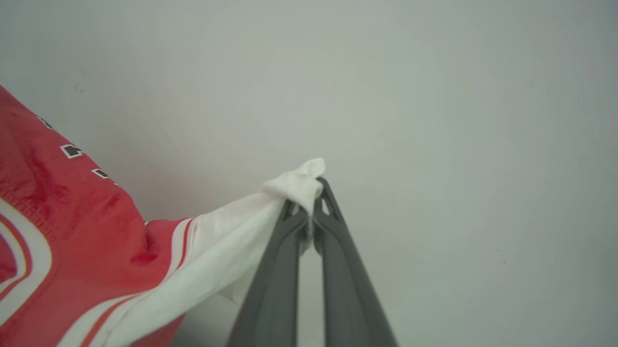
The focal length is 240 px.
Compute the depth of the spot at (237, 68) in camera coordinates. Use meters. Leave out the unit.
0.273
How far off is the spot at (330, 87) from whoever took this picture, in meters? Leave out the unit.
0.282
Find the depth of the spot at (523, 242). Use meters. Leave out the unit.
0.300
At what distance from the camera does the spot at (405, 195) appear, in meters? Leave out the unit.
0.304
